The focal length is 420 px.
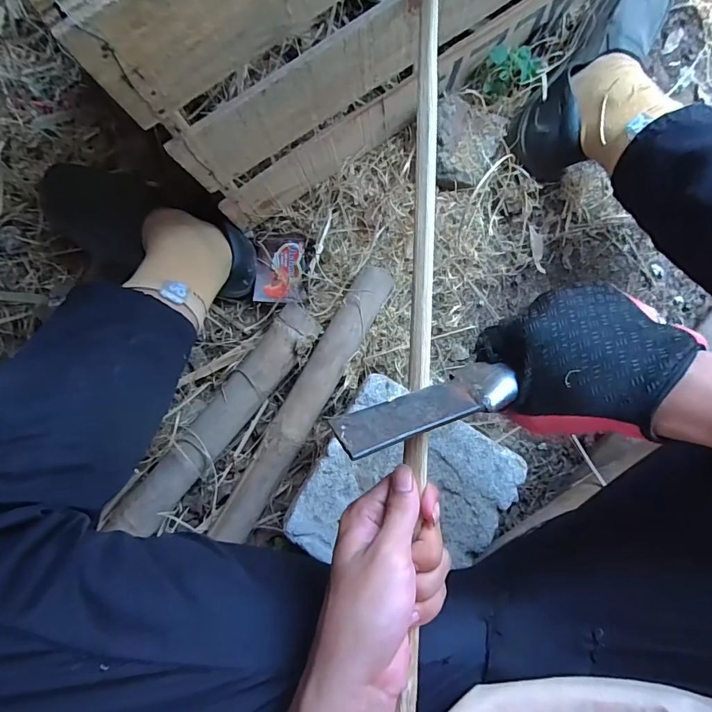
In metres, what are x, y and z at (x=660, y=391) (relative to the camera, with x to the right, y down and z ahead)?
(0.173, 0.020, 0.241)

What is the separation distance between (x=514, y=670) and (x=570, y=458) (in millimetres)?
303

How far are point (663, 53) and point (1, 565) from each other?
85.4 cm

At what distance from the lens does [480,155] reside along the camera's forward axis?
528mm

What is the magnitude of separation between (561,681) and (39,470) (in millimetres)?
363

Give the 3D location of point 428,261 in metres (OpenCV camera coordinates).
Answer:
(0.052, -0.068, 0.304)

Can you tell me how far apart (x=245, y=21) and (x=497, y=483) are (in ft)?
1.469

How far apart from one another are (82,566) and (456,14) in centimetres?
53.7

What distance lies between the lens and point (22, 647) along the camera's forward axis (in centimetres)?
20.5

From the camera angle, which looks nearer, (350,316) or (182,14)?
(182,14)

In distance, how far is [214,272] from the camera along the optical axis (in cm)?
48.7

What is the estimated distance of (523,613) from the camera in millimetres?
310

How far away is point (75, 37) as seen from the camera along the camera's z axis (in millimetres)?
232

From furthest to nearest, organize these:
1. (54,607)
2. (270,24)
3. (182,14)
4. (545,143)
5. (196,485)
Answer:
(196,485), (545,143), (270,24), (182,14), (54,607)

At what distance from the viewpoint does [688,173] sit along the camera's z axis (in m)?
0.378

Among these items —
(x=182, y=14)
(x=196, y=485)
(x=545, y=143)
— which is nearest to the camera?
(x=182, y=14)

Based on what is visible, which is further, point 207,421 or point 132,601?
point 207,421

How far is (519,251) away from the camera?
0.533m

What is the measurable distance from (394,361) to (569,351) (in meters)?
0.303

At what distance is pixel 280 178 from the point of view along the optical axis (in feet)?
1.646

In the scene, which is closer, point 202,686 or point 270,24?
point 202,686

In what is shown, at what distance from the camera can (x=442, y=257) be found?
531 mm

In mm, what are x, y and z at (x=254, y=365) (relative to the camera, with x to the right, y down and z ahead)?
(-126, 12, 524)
